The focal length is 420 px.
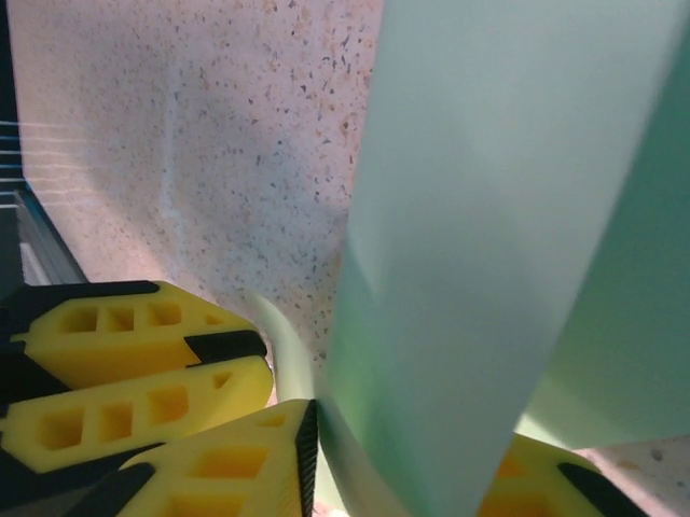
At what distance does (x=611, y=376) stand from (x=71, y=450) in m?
0.12

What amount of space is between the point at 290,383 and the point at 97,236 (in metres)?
0.25

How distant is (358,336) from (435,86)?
0.250 feet

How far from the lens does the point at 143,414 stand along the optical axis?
0.337ft

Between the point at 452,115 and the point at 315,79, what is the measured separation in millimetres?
53

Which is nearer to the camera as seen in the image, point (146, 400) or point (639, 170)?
point (639, 170)

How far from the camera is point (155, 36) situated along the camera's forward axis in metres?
0.21

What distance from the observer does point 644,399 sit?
0.08 metres

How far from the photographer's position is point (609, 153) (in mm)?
79

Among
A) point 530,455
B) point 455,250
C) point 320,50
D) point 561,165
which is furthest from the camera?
point 320,50

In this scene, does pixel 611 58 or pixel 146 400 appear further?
pixel 146 400

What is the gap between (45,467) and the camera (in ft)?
0.29

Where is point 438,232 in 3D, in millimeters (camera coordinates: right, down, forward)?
(23, -8, 108)

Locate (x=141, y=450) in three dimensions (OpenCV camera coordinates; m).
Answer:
(-0.047, 0.043, 0.096)

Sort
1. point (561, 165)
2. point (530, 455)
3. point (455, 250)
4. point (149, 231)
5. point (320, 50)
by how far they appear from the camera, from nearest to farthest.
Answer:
point (530, 455)
point (561, 165)
point (455, 250)
point (320, 50)
point (149, 231)

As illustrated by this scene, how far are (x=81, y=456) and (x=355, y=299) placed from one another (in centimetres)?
8.1

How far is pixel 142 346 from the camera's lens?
120 mm

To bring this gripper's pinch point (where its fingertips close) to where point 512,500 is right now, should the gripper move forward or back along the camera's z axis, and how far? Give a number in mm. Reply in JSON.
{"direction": "back", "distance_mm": 37}

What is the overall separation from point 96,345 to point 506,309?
0.11m

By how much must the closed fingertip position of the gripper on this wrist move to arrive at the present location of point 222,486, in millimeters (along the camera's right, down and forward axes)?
(-18, -4, -36)

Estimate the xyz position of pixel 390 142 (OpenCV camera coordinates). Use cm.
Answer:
(1.2, -3.3, 11.6)

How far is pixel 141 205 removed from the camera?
0.25 meters

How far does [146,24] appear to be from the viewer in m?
0.21

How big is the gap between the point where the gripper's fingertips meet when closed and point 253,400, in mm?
42

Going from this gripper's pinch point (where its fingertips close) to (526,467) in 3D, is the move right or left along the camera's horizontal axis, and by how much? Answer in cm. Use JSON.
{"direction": "right", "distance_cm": 2.5}

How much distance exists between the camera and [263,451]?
6.8cm

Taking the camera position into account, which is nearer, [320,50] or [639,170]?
[639,170]
